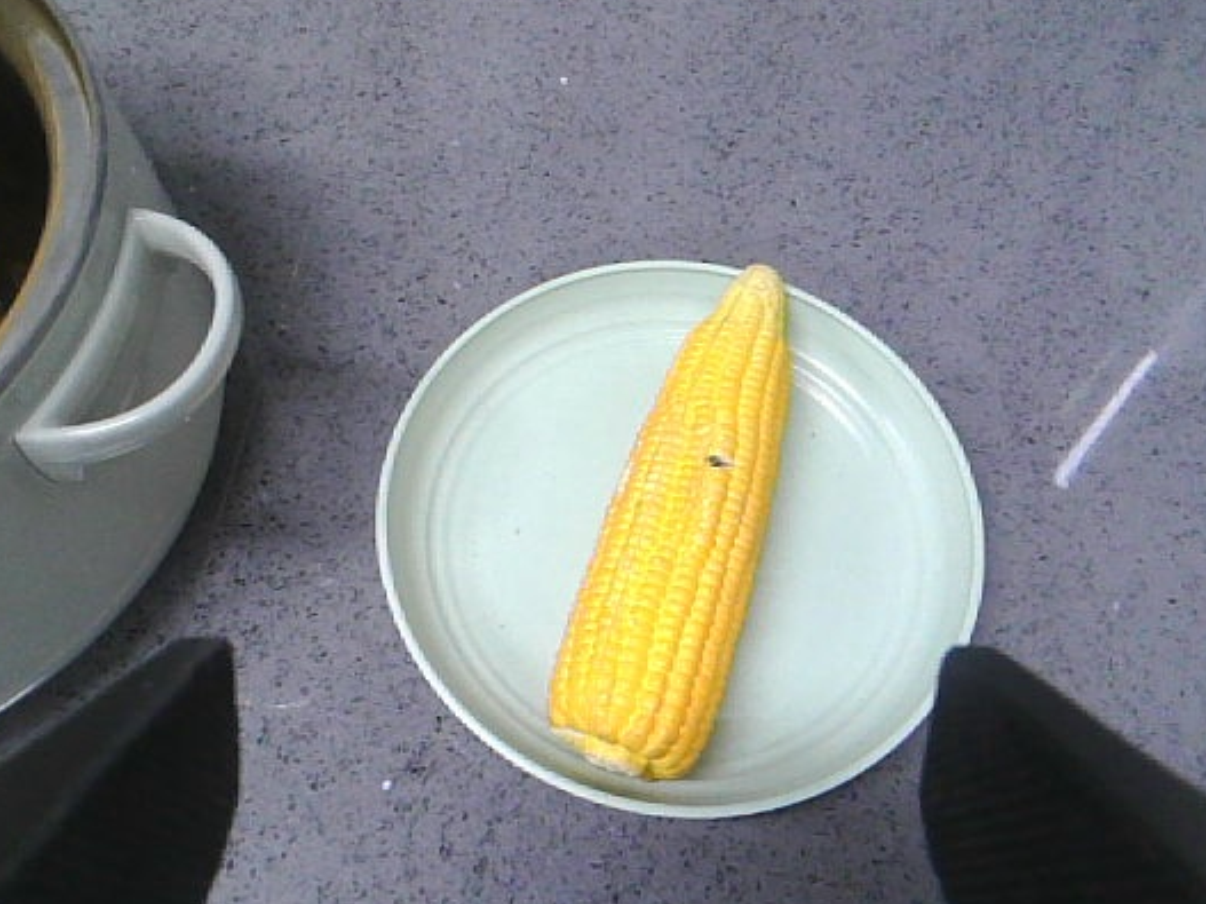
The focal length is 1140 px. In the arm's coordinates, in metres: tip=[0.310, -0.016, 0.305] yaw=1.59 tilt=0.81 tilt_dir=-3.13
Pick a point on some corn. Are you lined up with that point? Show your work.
Corn: at (646, 655)
Where the gripper would land if it went straight down: (569, 895)
Gap right in the picture ≈ 0.020 m
Gap up in the picture ≈ 0.060 m
Picture right, in the arm's axes = (cos(yaw), sin(yaw)) = (cos(1.59), sin(1.59)) = (-0.019, 1.000)
Picture up, in the arm's axes = (-sin(yaw), cos(yaw)) = (-1.000, -0.019)
Move = gap right · picture right + gap up · picture up = 0.020 · (-0.019, 1.000) + 0.060 · (-1.000, -0.019) = (-0.060, 0.019) m
New position = tip + move = (0.310, -0.016) + (-0.060, 0.019) = (0.250, 0.003) m
Distance to move = √((-0.060)² + 0.019²) = 0.063 m
Lined up (within 0.02 m)? 0.063 ≥ 0.02, so no
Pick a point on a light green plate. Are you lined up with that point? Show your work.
Light green plate: at (513, 433)
Where the gripper would land if it went straight down: (569, 895)
Gap right in the picture ≈ -0.022 m
Gap up in the picture ≈ 0.148 m
Picture right, in the arm's axes = (cos(yaw), sin(yaw)) = (cos(1.59), sin(1.59)) = (-0.019, 1.000)
Picture up, in the arm's axes = (-sin(yaw), cos(yaw)) = (-1.000, -0.019)
Move = gap right · picture right + gap up · picture up = -0.022 · (-0.019, 1.000) + 0.148 · (-1.000, -0.019) = (-0.148, -0.025) m
New position = tip + move = (0.310, -0.016) + (-0.148, -0.025) = (0.162, -0.041) m
Distance to move = √((-0.148)² + (-0.025)²) = 0.150 m
Lined up (within 0.02 m)? 0.150 ≥ 0.02, so no
